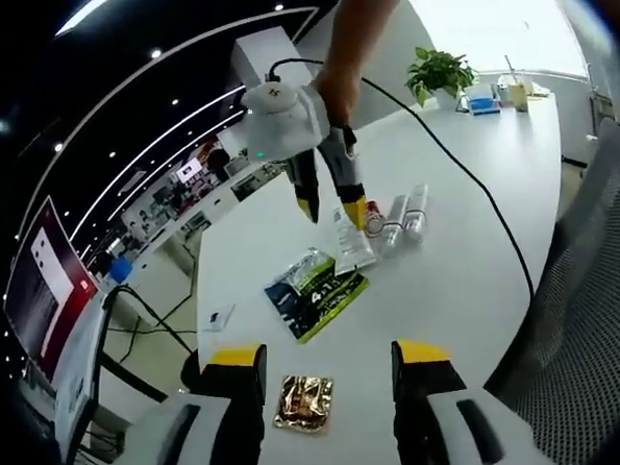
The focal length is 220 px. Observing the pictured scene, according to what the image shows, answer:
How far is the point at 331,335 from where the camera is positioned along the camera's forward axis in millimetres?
220

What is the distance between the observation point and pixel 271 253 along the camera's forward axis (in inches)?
17.67

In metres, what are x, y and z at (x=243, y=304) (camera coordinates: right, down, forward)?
(-0.114, 0.120, 0.346)

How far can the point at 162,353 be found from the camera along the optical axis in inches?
67.36

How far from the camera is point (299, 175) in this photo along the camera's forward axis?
0.990 feet

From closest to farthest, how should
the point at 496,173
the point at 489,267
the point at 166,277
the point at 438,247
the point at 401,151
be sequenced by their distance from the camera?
the point at 489,267, the point at 438,247, the point at 496,173, the point at 401,151, the point at 166,277

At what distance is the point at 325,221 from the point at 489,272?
0.321 metres

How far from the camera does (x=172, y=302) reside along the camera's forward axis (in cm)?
237.5

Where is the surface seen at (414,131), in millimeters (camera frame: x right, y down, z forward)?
(391, -392, 713)

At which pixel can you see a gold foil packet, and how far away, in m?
(302, 402), 0.162 m

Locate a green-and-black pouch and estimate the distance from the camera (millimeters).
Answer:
(317, 293), 287 millimeters

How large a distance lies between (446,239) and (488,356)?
0.164m

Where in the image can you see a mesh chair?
(592,324)

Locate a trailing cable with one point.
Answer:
(490, 197)

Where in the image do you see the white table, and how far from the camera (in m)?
(470,283), 0.180 m

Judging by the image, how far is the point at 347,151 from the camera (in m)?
0.229

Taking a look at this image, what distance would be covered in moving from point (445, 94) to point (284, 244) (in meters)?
1.060

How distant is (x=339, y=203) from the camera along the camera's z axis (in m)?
0.488

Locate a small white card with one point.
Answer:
[219, 319]

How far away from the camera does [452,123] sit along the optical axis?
24.48 inches

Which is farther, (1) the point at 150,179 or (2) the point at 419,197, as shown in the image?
(1) the point at 150,179

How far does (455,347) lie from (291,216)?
1.567ft

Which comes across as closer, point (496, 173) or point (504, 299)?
point (504, 299)
